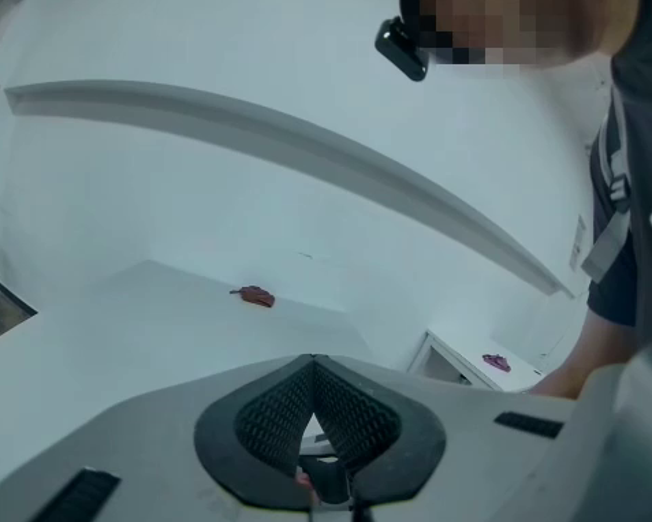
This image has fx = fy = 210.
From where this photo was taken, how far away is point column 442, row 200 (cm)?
The depth is 88.4 centimeters.

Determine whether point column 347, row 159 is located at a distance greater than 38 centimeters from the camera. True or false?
True

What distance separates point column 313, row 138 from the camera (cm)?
69.8 centimeters.

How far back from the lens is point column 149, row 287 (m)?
Roughly 0.582 meters.

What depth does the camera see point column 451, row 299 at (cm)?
Close to 108.6 centimeters.

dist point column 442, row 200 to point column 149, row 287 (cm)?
The distance is about 126.2 centimeters.

